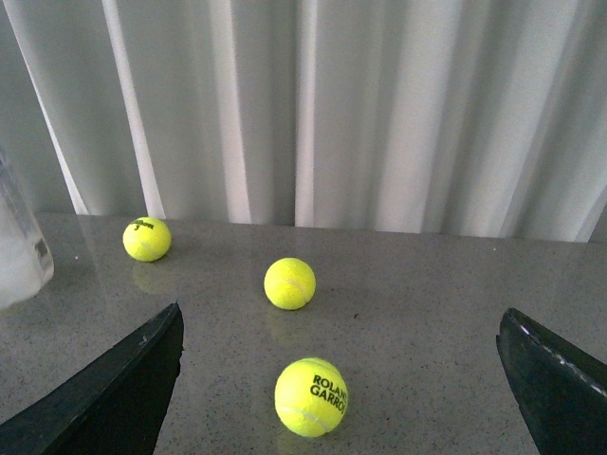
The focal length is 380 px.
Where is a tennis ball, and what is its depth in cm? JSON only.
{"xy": [310, 393], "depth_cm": 32.3}
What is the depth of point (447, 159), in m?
0.65
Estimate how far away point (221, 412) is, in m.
0.37
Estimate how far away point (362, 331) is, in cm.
47.4
